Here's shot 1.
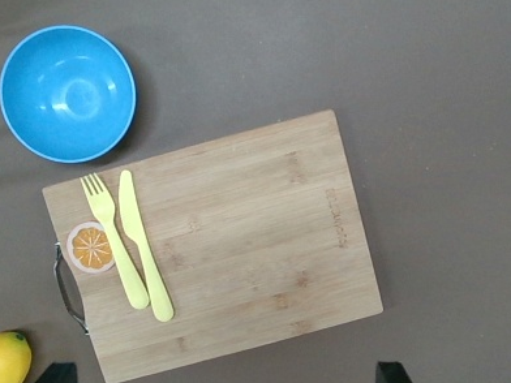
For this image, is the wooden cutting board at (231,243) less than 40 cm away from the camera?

Nope.

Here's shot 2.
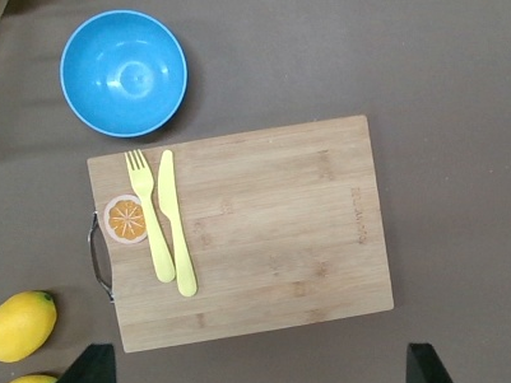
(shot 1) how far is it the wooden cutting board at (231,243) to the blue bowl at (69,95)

23.6 cm.

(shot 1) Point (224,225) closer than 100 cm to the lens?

Yep.

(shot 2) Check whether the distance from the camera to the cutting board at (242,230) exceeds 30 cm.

Yep.

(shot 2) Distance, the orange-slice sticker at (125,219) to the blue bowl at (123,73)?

16.9 cm.

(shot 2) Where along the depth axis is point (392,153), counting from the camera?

58.2 cm.

